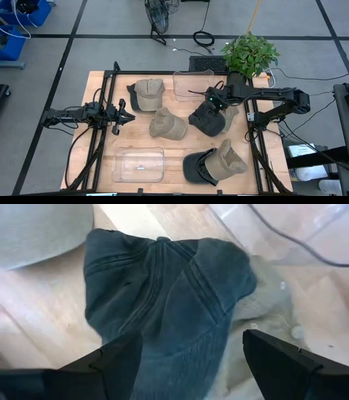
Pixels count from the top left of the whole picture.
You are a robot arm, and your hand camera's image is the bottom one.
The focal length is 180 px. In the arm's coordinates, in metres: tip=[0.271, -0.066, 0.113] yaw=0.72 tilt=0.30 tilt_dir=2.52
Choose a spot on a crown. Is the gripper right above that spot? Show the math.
Crown: pixel (169, 296)
Going straight down, the gripper lands at: (191, 321)
Gap right in the picture ≈ -0.019 m
Gap up in the picture ≈ 0.022 m
Picture right, in the arm's axes = (cos(yaw), sin(yaw)) = (cos(0.72), sin(0.72)) = (0.752, 0.659)
Picture up, in the arm's axes = (-sin(yaw), cos(yaw)) = (-0.659, 0.752)
Move = gap right * picture right + gap up * picture up = -0.019 * (0.752, 0.659) + 0.022 * (-0.659, 0.752) = (-0.029, 0.004) m
New position = tip + move = (0.271, -0.066) + (-0.029, 0.004) = (0.242, -0.062) m
Distance to move = sqrt((-0.029)^2 + 0.004^2) = 0.029 m
Lined up (within 0.02 m)? 0.029 >= 0.02, so no
